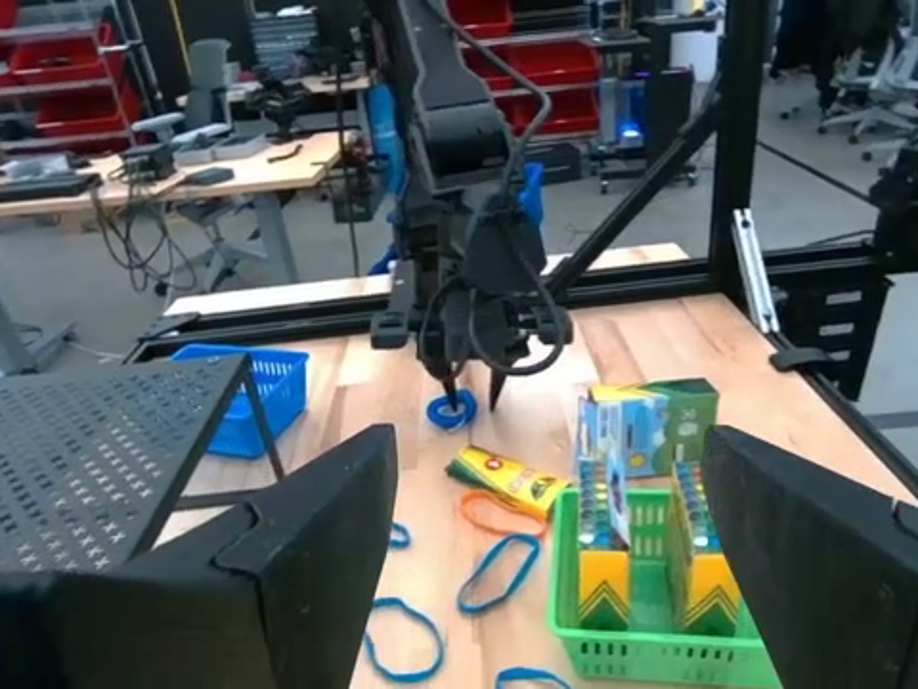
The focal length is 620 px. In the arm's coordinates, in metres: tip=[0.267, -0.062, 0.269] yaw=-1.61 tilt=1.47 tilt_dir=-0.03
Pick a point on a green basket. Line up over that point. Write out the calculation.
Green basket: pixel (643, 653)
Where the gripper would land: below the image
Gap right in the image ≈ 0.045 m
Gap up in the image ≈ 0.140 m
Image right, in the arm's axes = (cos(yaw), sin(yaw)) = (cos(-1.61), sin(-1.61)) = (-0.039, -0.999)
Image up, in the arm's axes = (-sin(yaw), cos(yaw)) = (0.999, -0.039)
Move = gap right × image right + gap up × image up = 0.045 × (-0.039, -0.999) + 0.140 × (0.999, -0.039) = (0.138, -0.050) m
Goal = tip + move = (0.267, -0.062) + (0.138, -0.050) = (0.405, -0.112) m
Distance to move = √(0.138² + (-0.050)²) = 0.147 m
Lined up before moving (within 0.02 m)? 0.147 ≥ 0.02, so no
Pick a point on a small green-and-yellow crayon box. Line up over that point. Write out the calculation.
Small green-and-yellow crayon box: pixel (704, 586)
Where the gripper would land: below the image
Gap right in the image ≈ 0.078 m
Gap up in the image ≈ 0.148 m
Image right, in the arm's axes = (cos(yaw), sin(yaw)) = (cos(-1.61), sin(-1.61)) = (-0.039, -0.999)
Image up, in the arm's axes = (-sin(yaw), cos(yaw)) = (0.999, -0.039)
Move = gap right × image right + gap up × image up = 0.078 × (-0.039, -0.999) + 0.148 × (0.999, -0.039) = (0.145, -0.084) m
Goal = tip + move = (0.267, -0.062) + (0.145, -0.084) = (0.412, -0.146) m
Distance to move = √(0.145² + (-0.084)²) = 0.168 m
Lined up before moving (within 0.02 m)? 0.168 ≥ 0.02, so no
